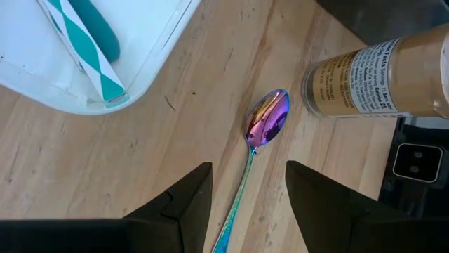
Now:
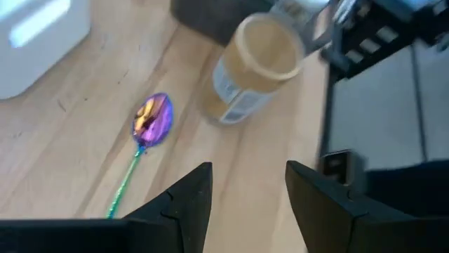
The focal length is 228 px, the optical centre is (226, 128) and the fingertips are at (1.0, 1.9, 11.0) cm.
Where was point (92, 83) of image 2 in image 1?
[198, 72]
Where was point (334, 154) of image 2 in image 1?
[418, 146]
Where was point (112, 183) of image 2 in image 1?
[229, 188]
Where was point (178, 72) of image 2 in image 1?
[283, 49]
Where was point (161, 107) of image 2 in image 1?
[277, 105]
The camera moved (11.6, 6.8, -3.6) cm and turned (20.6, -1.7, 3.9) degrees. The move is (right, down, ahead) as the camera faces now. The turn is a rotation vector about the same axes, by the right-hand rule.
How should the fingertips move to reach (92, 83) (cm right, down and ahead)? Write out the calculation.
In image 1: (198, 72)
Lens distortion: small
Corrected for the turn = (198, 72) rotated by (-20.6, 1.7, -3.9) degrees = (205, 157)
Parallax in x = 205 - 92 = 113 px
Pixels from centre = 205 - 226 = -21 px
Depth = (focal length · move right - pixels from centre · move ahead) / parallax = (228 · 11.6 - (-21) · (-3.6)) / 113 = (2644.8 - 75.6) / 113 = 2569.2 / 113 = 22.7 cm
Right of the camera = (x - centre x) · depth / focal length = (92 - 226) · 22.7 / 228 = -13.3 cm
Down from the camera = (y - centre y) · depth / focal length = (83 - 128) · 22.7 / 228 = -4.5 cm
From the fingertips = (right, down, depth) - fingertips = (-13.3, -4.5, 22.7) - (1.0, 1.9, 11.0) = (-14.3, -6.4, 11.7) cm
Between the fingers? no
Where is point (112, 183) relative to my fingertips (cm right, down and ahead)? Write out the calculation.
In image 1: (229, 188)
Lens distortion: small
Corrected for the turn = (229, 188) rotated by (-20.6, 1.7, -3.9) degrees = (245, 289)
Parallax in x = 245 - 112 = 133 px
Pixels from centre = 245 - 226 = 19 px
Depth = (focal length · move right - pixels from centre · move ahead) / parallax = (228 · 11.6 - 19 · (-3.6)) / 133 = (2644.8 - (-68.4)) / 133 = 2713.2 / 133 = 20.4 cm
Right of the camera = (x - centre x) · depth / focal length = (112 - 226) · 20.4 / 228 = -10.2 cm
Down from the camera = (y - centre y) · depth / focal length = (183 - 128) · 20.4 / 228 = 4.9 cm
From the fingertips = (right, down, depth) - fingertips = (-10.2, 4.9, 20.4) - (1.0, 1.9, 11.0) = (-11.2, 3.0, 9.4) cm
Between the fingers? no
